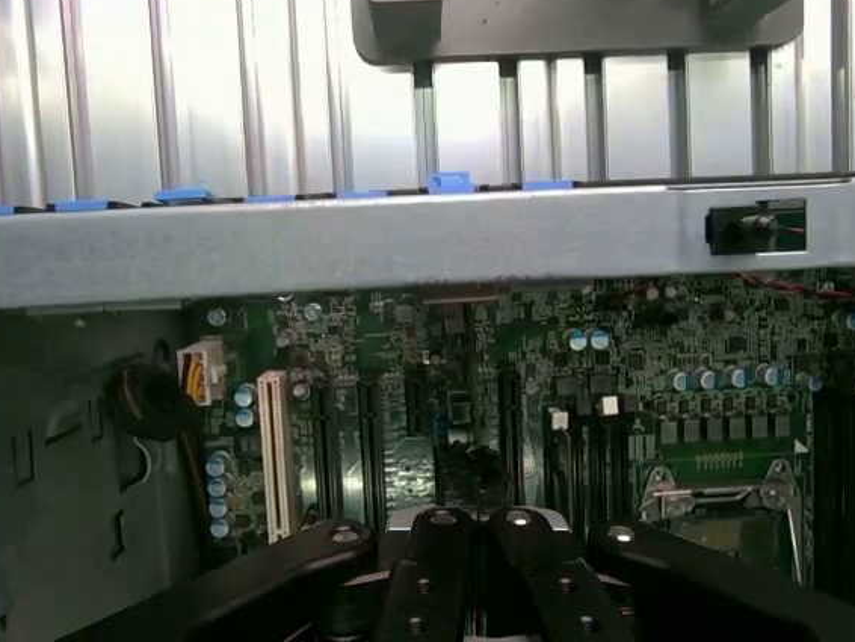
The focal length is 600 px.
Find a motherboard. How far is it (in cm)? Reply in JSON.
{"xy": [603, 399], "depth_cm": 24.7}
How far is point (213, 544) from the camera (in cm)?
26.0
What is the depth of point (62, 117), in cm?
26.9
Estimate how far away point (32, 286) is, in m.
0.11
